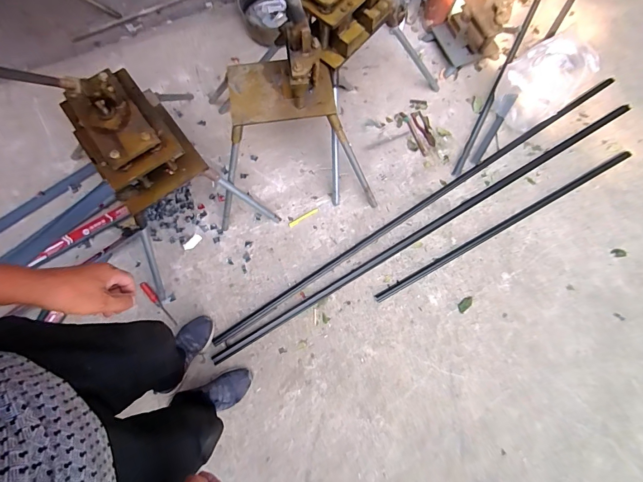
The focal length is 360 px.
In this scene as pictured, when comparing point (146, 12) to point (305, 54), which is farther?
point (146, 12)

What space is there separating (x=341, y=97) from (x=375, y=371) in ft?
3.581

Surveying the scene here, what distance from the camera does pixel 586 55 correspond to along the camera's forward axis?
1.277m

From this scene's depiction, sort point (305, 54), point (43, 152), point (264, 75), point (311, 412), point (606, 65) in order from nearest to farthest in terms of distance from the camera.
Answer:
point (305, 54) < point (264, 75) < point (311, 412) < point (43, 152) < point (606, 65)

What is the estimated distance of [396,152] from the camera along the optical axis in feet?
4.715

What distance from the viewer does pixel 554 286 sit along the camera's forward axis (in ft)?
4.251

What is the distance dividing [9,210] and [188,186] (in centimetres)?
63.5

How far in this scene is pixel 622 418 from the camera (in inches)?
46.12

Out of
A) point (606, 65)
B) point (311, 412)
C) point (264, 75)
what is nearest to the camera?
point (264, 75)

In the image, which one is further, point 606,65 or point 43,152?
point 606,65

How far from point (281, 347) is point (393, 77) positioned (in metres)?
1.189

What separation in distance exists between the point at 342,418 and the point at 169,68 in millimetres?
1529

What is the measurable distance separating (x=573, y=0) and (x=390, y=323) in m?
1.643

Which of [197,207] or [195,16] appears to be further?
[195,16]

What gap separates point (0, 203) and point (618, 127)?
2.399 m

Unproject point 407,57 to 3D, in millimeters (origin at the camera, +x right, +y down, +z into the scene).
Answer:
(371, -792, 1540)

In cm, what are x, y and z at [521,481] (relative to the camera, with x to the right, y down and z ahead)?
(63.5, 76.4, 113.2)

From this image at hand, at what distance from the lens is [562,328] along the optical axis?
1252mm

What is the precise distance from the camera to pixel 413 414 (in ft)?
3.924

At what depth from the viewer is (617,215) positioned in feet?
4.435

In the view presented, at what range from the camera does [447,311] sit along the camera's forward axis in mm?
1280

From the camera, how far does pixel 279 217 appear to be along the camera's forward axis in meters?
1.365

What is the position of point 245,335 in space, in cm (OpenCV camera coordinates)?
(-26.6, 32.9, 124.5)
